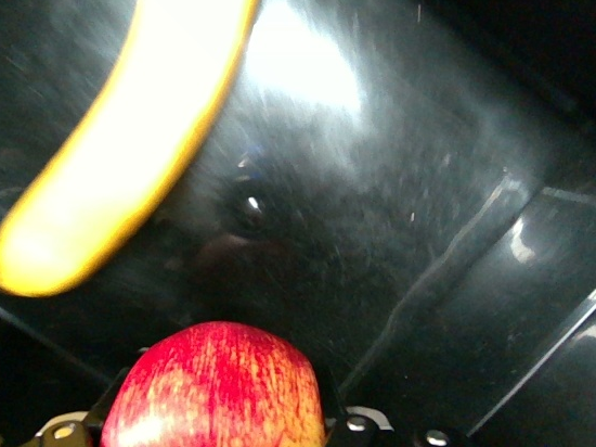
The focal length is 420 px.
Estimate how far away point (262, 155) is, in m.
0.176
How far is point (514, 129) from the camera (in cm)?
17.1
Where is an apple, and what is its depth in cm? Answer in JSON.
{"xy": [217, 405], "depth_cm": 10.7}
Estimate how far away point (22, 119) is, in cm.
17.5
